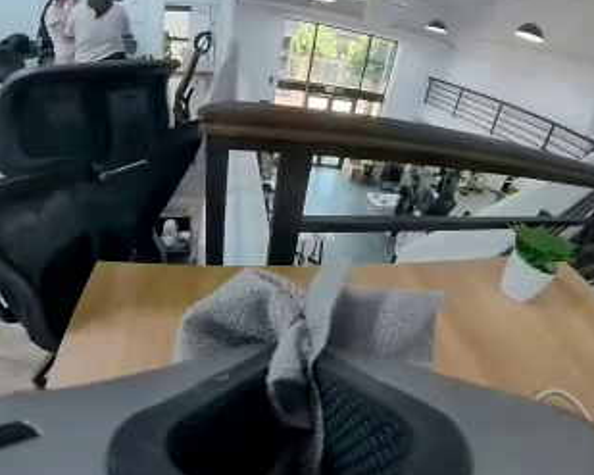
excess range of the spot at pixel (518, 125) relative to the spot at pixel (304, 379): 488.6 cm
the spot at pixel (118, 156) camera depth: 39.9 cm
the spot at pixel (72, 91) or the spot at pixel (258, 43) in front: The spot at pixel (72, 91)
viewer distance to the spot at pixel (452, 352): 44.9 cm
